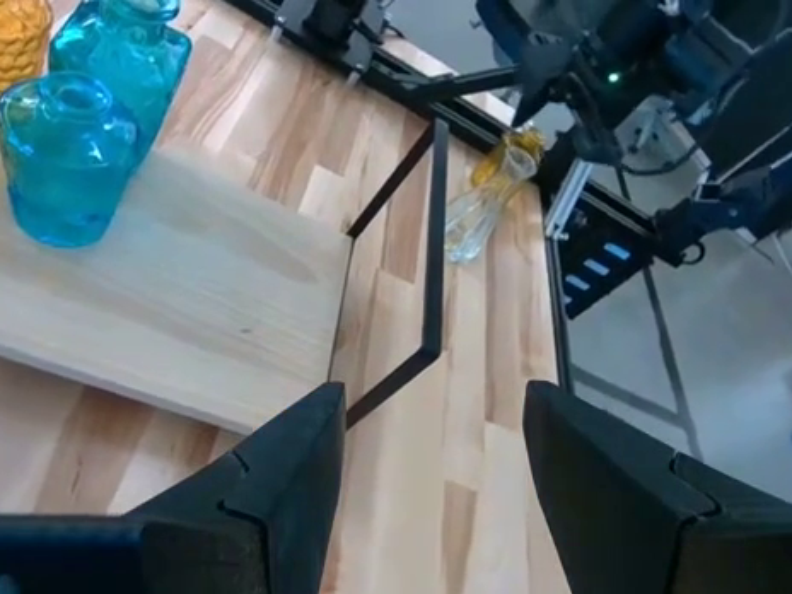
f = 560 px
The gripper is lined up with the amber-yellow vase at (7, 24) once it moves 22.9 centimeters left and 10.3 centimeters up.
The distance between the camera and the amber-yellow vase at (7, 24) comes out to 30.9 centimeters.
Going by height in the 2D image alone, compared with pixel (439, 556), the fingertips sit higher.
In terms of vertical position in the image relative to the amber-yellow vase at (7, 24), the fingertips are further down.
